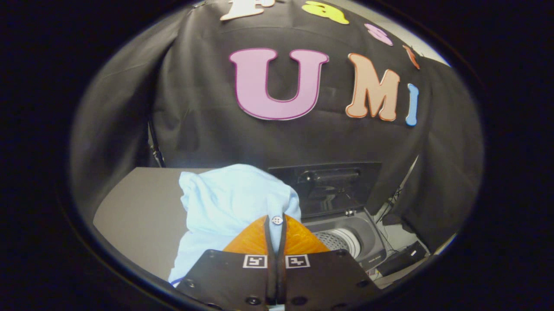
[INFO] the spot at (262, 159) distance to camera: 0.531 m
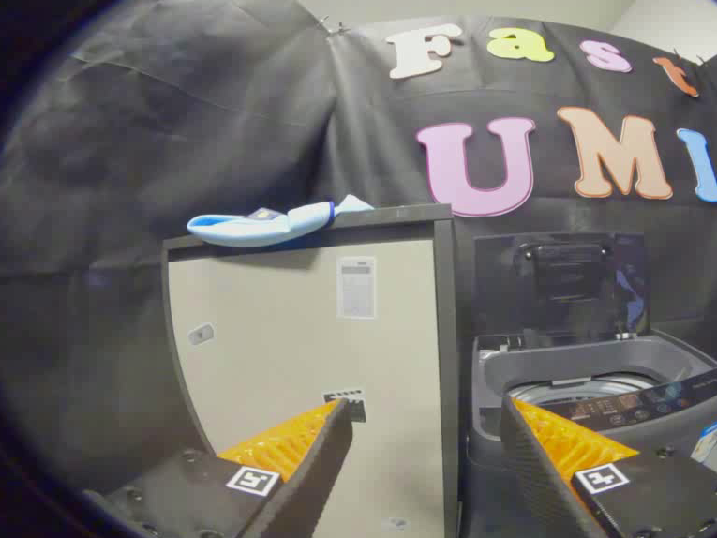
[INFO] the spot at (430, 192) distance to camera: 0.734 m
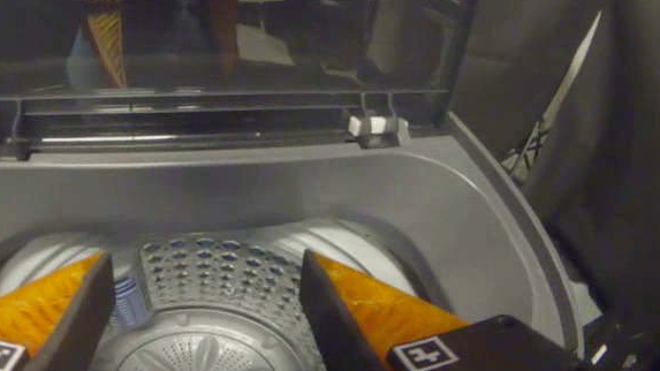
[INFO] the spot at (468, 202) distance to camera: 0.242 m
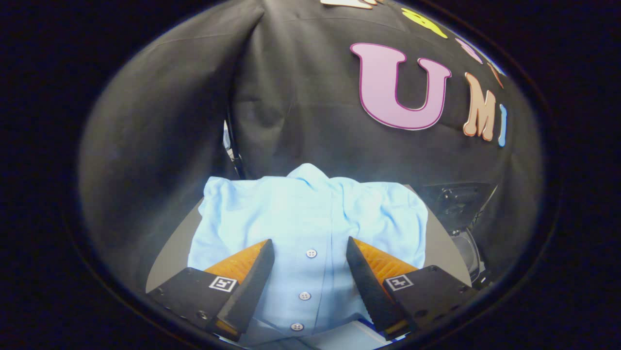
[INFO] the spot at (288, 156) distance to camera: 0.447 m
